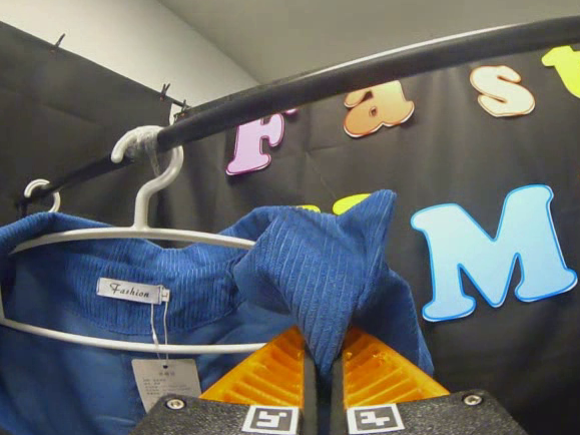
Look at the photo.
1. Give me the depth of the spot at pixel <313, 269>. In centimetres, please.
Roughly 13.5 centimetres.
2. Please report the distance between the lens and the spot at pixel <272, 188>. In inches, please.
Somewhere near 39.3 inches.
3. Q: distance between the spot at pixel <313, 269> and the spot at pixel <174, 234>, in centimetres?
Roughly 14.1 centimetres.
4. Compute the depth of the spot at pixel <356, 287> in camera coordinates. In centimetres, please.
Roughly 13.1 centimetres.
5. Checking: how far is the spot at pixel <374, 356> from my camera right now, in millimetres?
About 112 millimetres.
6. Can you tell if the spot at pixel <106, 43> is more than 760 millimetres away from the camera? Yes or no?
Yes.
